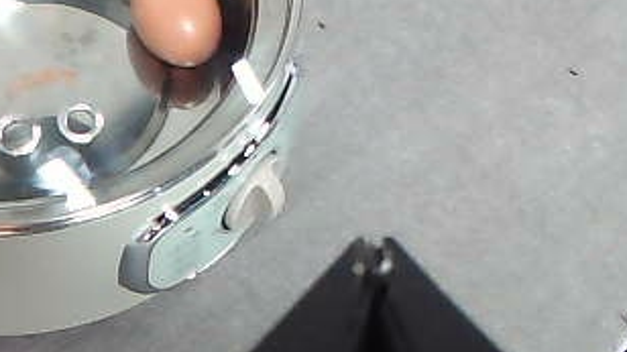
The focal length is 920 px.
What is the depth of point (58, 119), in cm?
47.2
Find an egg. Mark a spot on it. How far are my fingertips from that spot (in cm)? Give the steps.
Where the fingertips would meet: at (372, 268), depth ≈ 13.3 cm
Egg: at (176, 5), depth ≈ 45.9 cm
Forward = object depth − fingertip depth = 45.9 − 13.3 = 32.6 cm
Right of the fingertips ≈ -9.8 cm
Down from the fingertips ≈ -6.5 cm
Straight-line distance = √(forward² + right² + down²) = √(32.6² + (-9.8)² + (-6.5)²) = 34.7 cm
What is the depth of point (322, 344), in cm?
9.7
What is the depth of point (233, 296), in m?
0.471
